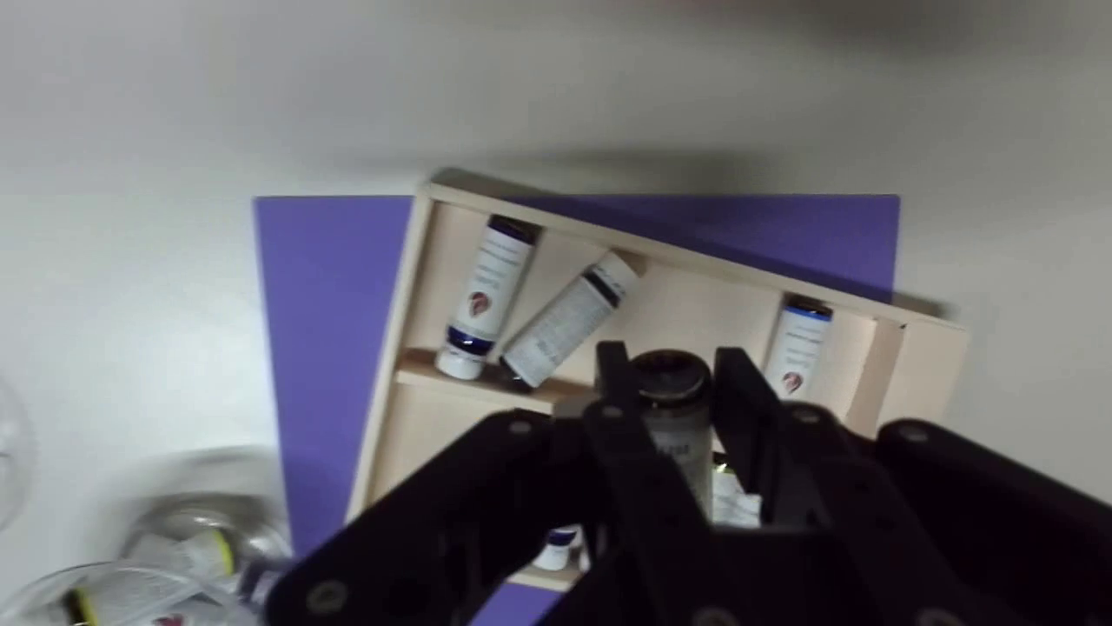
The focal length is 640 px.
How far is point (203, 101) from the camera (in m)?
0.288
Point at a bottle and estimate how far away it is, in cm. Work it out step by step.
Pixel: (577, 311)
Edges: (504, 383), (634, 255)
Apparent size = sqrt((634 - 504)**2 + (383 - 255)**2) = 182 px
True size ~ 9.2 cm
Distance from the camera = focal length * true size / apparent size = 640 * 9.2 / 182 = 32.4 cm
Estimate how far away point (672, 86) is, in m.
0.314
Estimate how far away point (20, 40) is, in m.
0.274
